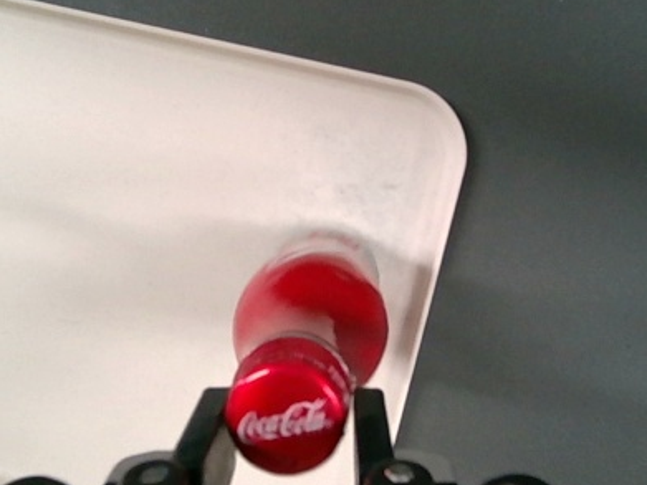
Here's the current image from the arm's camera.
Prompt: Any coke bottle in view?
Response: yes

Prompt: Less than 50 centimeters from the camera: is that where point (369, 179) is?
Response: yes

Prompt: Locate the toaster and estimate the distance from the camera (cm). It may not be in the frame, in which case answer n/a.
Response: n/a

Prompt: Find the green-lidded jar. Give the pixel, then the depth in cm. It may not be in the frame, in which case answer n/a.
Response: n/a

